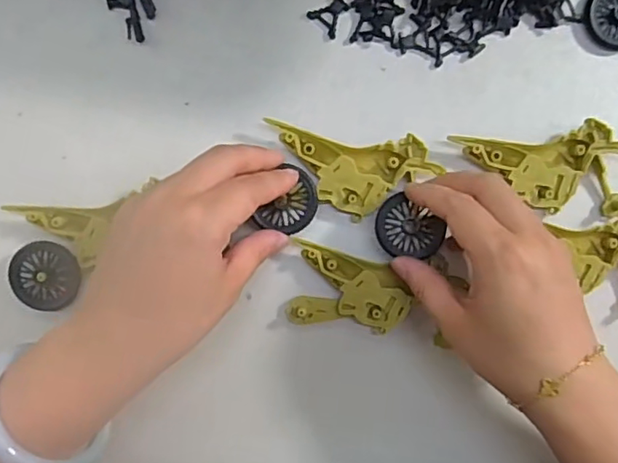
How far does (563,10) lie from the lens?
33.3 cm

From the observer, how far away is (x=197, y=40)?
329 mm

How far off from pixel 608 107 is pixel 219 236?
245mm

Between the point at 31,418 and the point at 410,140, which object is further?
the point at 410,140

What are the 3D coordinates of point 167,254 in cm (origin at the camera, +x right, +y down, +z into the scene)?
(-6.0, 1.0, 24.6)

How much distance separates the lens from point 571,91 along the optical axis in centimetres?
33.7

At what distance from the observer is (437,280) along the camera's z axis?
0.294 m

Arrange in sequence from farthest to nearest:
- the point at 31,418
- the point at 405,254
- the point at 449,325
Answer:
the point at 405,254, the point at 449,325, the point at 31,418

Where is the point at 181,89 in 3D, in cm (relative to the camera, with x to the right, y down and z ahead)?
(-7.2, -8.0, 33.0)

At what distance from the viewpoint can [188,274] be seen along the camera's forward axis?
250mm

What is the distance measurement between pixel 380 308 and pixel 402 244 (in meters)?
0.038

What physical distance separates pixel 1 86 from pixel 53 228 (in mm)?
88

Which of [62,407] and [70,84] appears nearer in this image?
[62,407]

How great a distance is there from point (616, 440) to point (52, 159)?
32.0 cm

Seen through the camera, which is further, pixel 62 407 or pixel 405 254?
pixel 405 254

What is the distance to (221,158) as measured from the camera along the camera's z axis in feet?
0.906

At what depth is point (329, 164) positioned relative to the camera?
0.321 m

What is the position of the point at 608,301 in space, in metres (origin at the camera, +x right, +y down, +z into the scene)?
(0.177, 0.041, 0.336)

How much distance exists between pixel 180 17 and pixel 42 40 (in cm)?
7.8

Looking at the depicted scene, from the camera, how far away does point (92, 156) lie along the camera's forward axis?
1.081 feet

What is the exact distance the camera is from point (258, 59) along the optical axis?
13.02 inches

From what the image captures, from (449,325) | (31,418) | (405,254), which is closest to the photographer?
(31,418)

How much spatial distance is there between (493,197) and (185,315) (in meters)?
0.156
